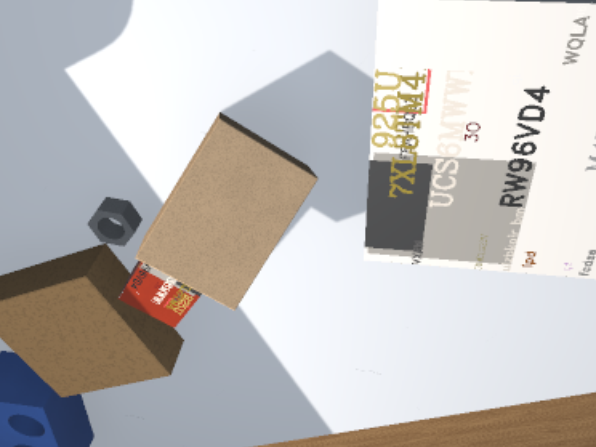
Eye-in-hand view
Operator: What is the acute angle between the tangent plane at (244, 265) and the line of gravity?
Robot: 61 deg
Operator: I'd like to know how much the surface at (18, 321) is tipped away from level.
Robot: 0 deg
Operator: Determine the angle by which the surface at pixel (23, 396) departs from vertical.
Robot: 1 deg
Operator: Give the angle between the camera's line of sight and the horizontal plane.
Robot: 50 deg
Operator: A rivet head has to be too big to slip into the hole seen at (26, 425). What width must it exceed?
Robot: 1.1 inches
